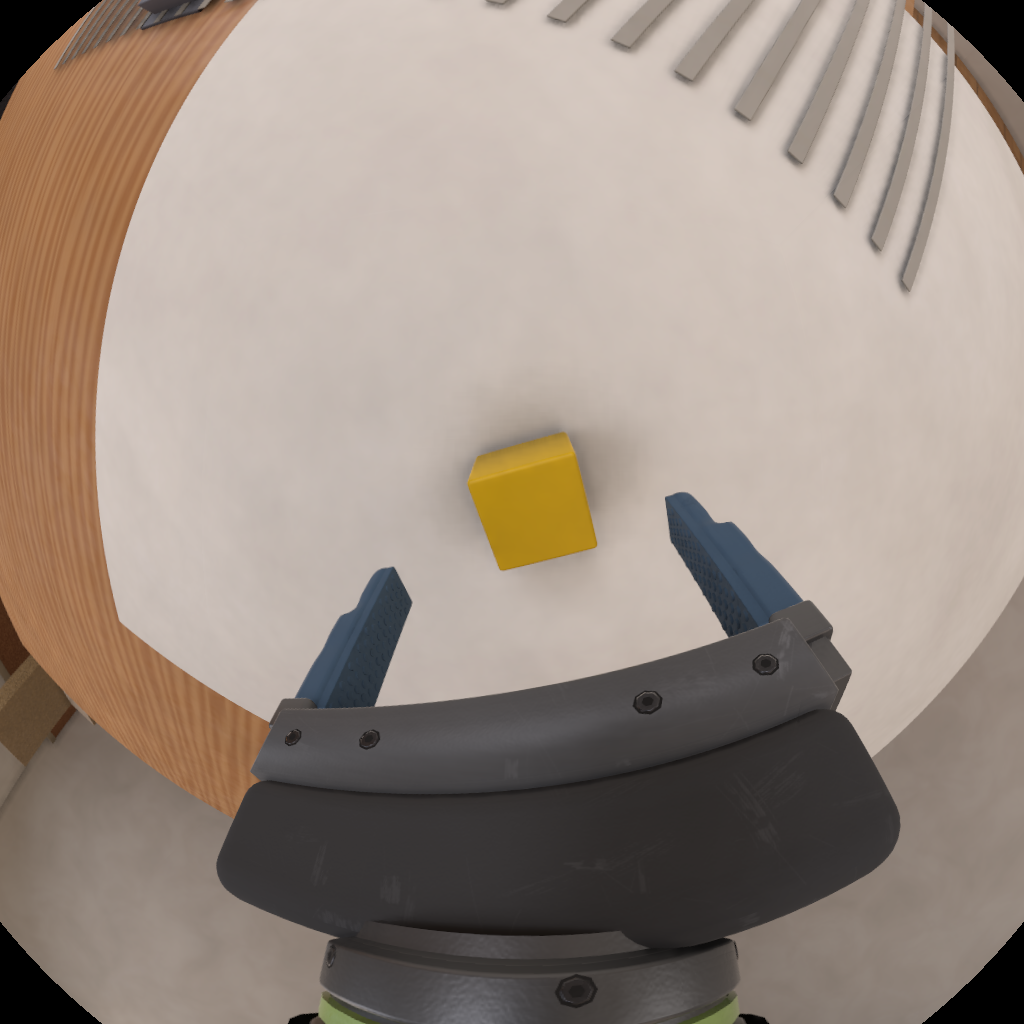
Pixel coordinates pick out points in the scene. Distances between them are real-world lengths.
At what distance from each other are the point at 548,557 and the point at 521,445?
0.058m

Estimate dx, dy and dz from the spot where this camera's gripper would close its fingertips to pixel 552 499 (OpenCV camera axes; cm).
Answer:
(1.1, -2.2, 2.3)

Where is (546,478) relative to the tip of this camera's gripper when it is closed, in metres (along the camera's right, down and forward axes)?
(0.008, -0.031, 0.018)

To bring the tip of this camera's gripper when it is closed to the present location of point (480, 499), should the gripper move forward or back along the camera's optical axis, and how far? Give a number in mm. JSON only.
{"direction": "forward", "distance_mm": 23}

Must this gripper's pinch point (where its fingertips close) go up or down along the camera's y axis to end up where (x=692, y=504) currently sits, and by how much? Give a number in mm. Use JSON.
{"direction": "up", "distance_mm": 19}

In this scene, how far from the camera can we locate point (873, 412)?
7.24 inches

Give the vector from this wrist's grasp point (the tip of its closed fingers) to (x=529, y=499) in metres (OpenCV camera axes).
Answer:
(0.001, -0.022, 0.023)

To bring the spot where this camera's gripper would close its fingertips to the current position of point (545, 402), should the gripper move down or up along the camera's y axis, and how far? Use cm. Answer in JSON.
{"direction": "up", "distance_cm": 7.3}

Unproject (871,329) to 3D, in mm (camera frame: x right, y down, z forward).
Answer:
(233, -118, 161)

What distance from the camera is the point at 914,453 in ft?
0.631

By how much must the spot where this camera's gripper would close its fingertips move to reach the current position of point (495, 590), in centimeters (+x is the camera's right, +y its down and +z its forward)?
(-1.8, 3.3, 9.4)

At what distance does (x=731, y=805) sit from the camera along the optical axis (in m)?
0.034

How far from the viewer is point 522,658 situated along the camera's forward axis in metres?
0.274

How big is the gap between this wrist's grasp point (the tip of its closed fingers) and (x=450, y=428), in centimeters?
8.8

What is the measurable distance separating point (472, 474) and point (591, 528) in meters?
0.061

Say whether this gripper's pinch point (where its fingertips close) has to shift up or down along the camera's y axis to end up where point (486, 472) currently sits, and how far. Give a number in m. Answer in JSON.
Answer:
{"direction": "up", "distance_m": 0.034}

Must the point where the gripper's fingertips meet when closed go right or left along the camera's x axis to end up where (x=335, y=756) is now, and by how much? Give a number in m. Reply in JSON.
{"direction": "left", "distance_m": 0.041}

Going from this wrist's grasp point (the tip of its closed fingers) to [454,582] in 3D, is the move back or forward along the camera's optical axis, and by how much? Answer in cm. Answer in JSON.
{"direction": "forward", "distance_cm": 9.2}

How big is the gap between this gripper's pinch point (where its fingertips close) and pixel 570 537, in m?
0.037

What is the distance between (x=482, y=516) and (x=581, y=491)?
1.82 inches
